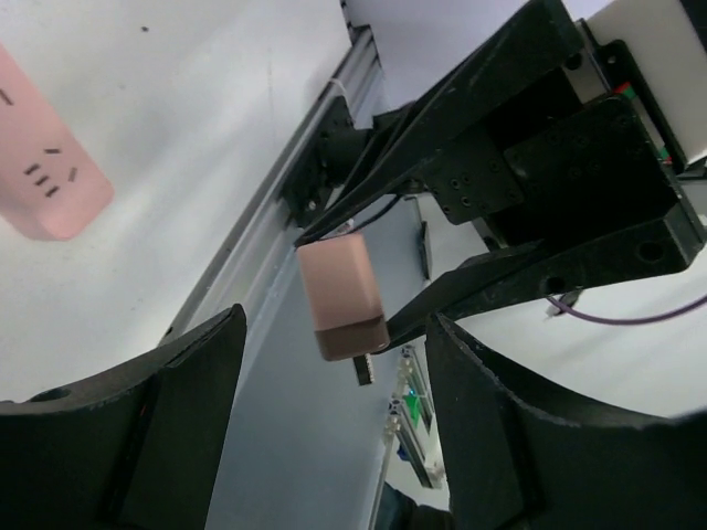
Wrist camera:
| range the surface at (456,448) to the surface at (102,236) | 245 mm. |
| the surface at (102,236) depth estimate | 261 mm. |
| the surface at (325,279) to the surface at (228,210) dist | 240 mm. |
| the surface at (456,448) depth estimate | 104 mm. |
